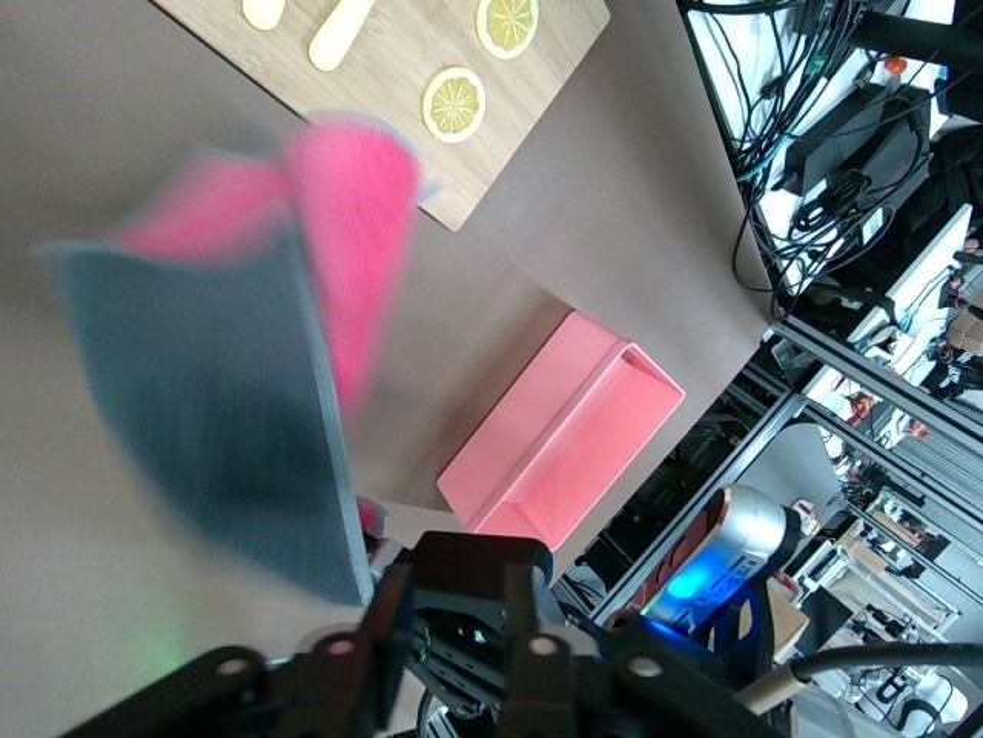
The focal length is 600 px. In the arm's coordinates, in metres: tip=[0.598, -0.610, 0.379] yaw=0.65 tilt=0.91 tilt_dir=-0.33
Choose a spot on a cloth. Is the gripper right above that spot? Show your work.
Cloth: at (215, 400)
Spot straight below the gripper: (295, 368)
Offset right in the image ≈ -0.030 m
Offset up in the image ≈ -0.020 m
Image right, in the arm's axes = (cos(yaw), sin(yaw)) = (cos(0.65), sin(0.65)) = (0.796, 0.605)
Image up, in the arm's axes = (-sin(yaw), cos(yaw)) = (-0.605, 0.796)
Move = offset right × image right + offset up × image up = -0.030 × (0.796, 0.605) + (-0.020) × (-0.605, 0.796) = (-0.012, -0.034) m
Target = tip + move = (0.598, -0.610) + (-0.012, -0.034) = (0.586, -0.644) m
Distance to move = √((-0.012)² + (-0.034)²) = 0.036 m
Lined up (within 0.02 m)? 0.036 ≥ 0.02, so no
